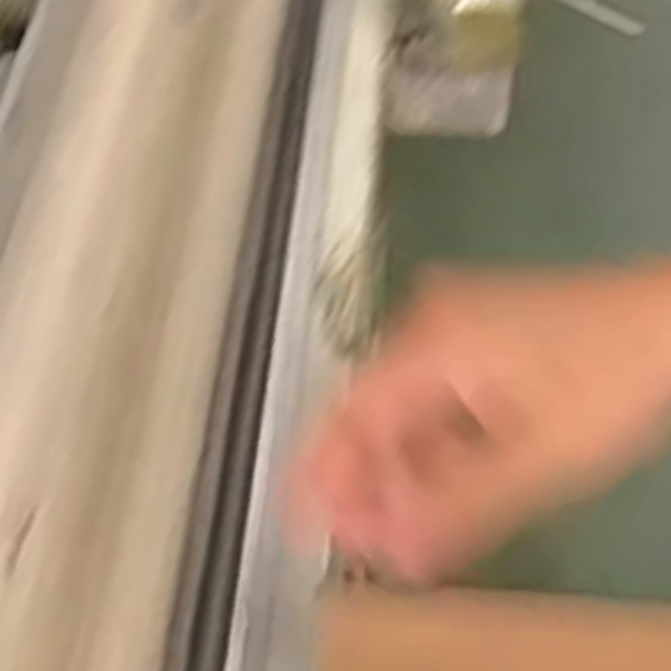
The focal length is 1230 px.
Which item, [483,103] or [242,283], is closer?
[242,283]

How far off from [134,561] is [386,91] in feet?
0.95

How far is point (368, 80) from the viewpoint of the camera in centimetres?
65.4

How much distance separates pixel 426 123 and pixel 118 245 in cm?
20.1

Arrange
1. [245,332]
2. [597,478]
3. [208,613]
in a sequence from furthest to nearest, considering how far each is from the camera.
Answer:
[245,332], [208,613], [597,478]

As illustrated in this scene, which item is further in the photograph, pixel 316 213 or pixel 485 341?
pixel 316 213

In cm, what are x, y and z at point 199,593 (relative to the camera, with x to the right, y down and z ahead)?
(-5.5, 10.4, 51.4)

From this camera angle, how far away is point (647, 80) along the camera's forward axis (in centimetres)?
226.2

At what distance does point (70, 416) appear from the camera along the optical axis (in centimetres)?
56.0

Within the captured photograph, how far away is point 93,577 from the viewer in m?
0.52

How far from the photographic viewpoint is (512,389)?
0.34m

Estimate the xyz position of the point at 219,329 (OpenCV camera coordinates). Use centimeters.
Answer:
(-5.5, -0.3, 58.1)

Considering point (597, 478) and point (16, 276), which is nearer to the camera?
point (597, 478)

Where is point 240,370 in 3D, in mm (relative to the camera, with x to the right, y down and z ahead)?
(-43, 15, 562)

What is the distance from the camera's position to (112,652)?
50.4 cm

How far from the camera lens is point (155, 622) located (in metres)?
0.51

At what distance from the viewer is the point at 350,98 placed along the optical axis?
2.099 ft

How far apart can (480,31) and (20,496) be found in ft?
1.05

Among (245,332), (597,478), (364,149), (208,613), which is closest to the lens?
(597,478)

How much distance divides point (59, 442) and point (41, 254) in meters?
0.10

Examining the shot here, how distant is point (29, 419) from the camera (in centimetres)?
56.3

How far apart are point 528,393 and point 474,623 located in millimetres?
90

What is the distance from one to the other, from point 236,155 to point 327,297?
112 mm
